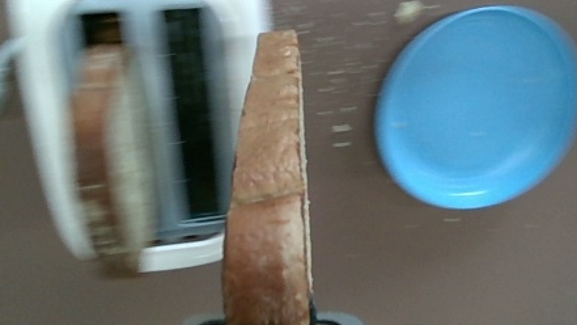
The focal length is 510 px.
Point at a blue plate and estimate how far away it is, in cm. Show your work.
Position in the image: (482, 106)
Edges: (480, 8), (480, 206)
Size in pixels = 206 − 8 = 198 px
Actual size ≈ 19.6 cm
Depth = focal length × actual size / size in pixels = 510 × 19.6 / 198 = 50.5 cm
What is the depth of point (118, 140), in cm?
23.0
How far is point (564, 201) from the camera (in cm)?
55.1
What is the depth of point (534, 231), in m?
0.556
